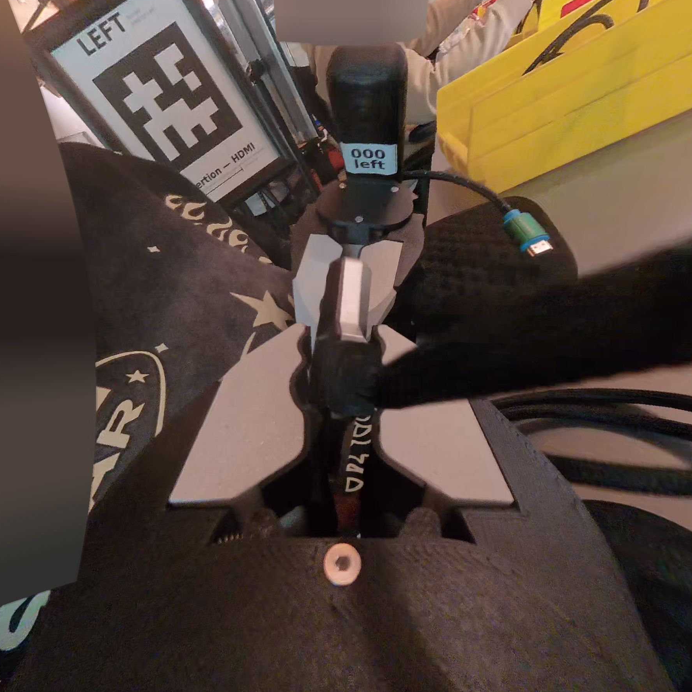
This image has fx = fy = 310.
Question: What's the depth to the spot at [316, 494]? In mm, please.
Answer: About 102 millimetres.

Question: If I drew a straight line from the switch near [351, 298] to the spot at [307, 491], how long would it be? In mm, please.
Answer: About 68 millimetres.

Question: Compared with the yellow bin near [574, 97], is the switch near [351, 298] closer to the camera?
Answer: Yes.

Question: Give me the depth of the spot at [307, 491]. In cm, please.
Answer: About 7.7 centimetres.

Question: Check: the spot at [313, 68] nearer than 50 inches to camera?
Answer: Yes.

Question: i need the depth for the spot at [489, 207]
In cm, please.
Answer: About 32.1 centimetres.

